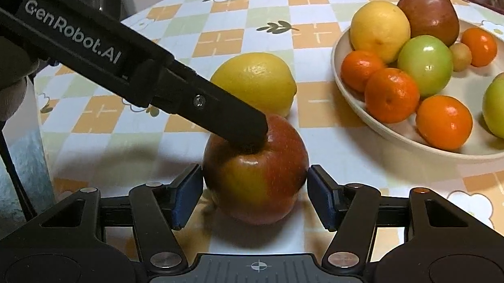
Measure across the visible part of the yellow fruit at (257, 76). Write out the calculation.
Real span ≈ 5.3 cm
Edges: (228, 59), (293, 98)
Span in pixels = √((293 − 228)² + (98 − 59)²) = 76 px
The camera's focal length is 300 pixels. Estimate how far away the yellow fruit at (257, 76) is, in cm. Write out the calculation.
Depth = focal length × real span / span in pixels = 300 × 5.3 / 76 = 20.9 cm
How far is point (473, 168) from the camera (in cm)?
16.5
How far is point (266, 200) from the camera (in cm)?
12.5
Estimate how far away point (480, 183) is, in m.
0.155
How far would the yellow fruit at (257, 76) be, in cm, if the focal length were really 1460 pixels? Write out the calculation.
Depth = focal length × real span / span in pixels = 1460 × 5.3 / 76 = 101.8 cm
